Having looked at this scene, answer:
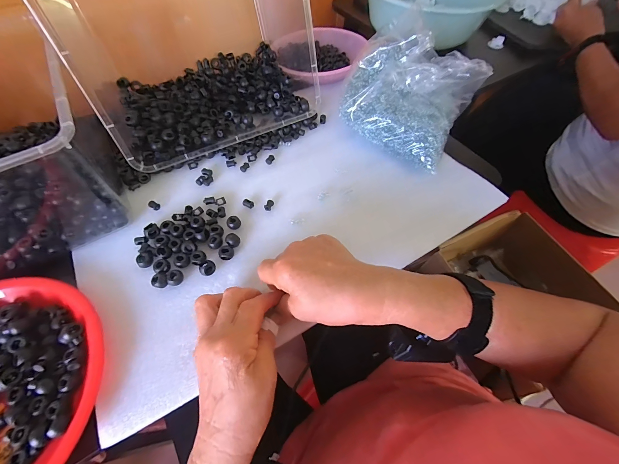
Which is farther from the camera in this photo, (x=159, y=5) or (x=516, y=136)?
(x=516, y=136)

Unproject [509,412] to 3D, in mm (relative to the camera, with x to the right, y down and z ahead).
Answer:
(157, 142, 220)

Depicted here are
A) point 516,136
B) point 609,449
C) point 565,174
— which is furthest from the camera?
point 516,136

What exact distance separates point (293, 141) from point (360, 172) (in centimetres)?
12.0

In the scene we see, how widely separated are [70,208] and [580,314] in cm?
56.0

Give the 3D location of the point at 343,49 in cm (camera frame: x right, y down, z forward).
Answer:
(7.0, -37.7, 57.8)

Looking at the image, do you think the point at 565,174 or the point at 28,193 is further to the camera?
the point at 565,174

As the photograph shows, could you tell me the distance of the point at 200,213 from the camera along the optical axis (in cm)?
36.8

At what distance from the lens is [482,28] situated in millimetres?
615

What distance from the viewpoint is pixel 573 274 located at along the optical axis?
53.3 centimetres

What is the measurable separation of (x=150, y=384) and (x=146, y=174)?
0.892 ft

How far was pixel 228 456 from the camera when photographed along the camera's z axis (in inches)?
8.10

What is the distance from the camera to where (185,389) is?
26.7 centimetres

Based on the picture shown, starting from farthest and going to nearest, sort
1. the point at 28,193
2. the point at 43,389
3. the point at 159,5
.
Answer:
the point at 159,5 → the point at 28,193 → the point at 43,389

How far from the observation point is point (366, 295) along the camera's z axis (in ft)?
0.754

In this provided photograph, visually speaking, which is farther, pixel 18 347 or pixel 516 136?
pixel 516 136

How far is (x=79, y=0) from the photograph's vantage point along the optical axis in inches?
14.65

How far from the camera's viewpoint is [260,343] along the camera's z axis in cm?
24.8

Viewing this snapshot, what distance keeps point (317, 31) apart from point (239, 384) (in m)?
0.655

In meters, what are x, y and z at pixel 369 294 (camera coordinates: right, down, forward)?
(0.049, 0.052, 0.230)

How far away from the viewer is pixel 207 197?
0.377m

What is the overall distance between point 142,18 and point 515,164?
0.922 metres

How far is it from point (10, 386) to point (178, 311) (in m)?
0.150
